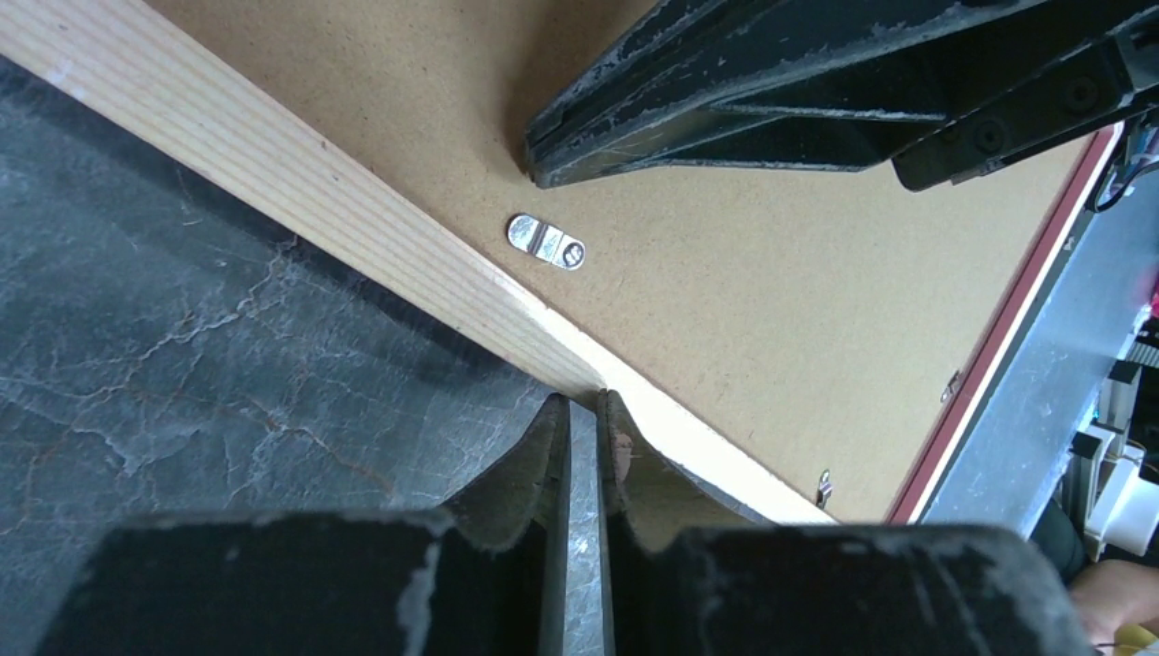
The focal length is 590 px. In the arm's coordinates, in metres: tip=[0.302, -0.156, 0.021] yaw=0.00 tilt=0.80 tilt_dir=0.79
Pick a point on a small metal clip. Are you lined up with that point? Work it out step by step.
Small metal clip: at (537, 238)
Where the gripper would land if lowered straight down: (545, 381)
Gap right in the picture ≈ -0.008 m
Gap up in the picture ≈ 0.043 m
Picture right, in the arm's axes = (cos(yaw), sin(yaw)) = (cos(0.00), sin(0.00)) = (1.000, 0.000)
Picture up, in the arm's axes = (-sin(yaw), cos(yaw)) = (0.000, 1.000)
Move = gap right × picture right + gap up × picture up = -0.008 × (1.000, 0.000) + 0.043 × (0.000, 1.000) = (-0.008, 0.043) m
Target = tip + move = (0.302, -0.156) + (-0.008, 0.043) = (0.294, -0.113) m
Length of the move = √((-0.008)² + 0.043²) = 0.044 m
Lined up (within 0.02 m)? 0.044 ≥ 0.02, so no
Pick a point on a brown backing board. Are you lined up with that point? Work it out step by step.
Brown backing board: at (790, 293)
Where the gripper would land if lowered straight down: (545, 381)
Gap right in the picture ≈ 0.097 m
Gap up in the picture ≈ 0.010 m
Picture right, in the arm's axes = (cos(yaw), sin(yaw)) = (cos(0.00), sin(0.00)) = (1.000, 0.000)
Picture up, in the arm's axes = (-sin(yaw), cos(yaw)) = (0.000, 1.000)
Move = gap right × picture right + gap up × picture up = 0.097 × (1.000, 0.000) + 0.010 × (0.000, 1.000) = (0.097, 0.010) m
Target = tip + move = (0.302, -0.156) + (0.097, 0.010) = (0.399, -0.146) m
Length of the move = √(0.097² + 0.010²) = 0.098 m
Lined up (within 0.02 m)? 0.098 ≥ 0.02, so no
